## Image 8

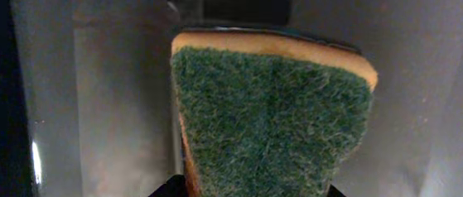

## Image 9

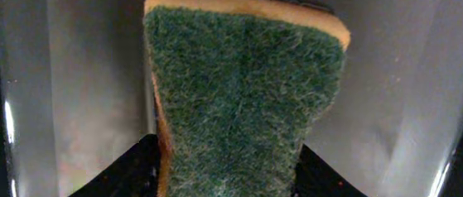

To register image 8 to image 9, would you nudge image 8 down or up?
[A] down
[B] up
B

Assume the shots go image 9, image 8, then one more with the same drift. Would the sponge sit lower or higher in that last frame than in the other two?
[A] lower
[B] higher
A

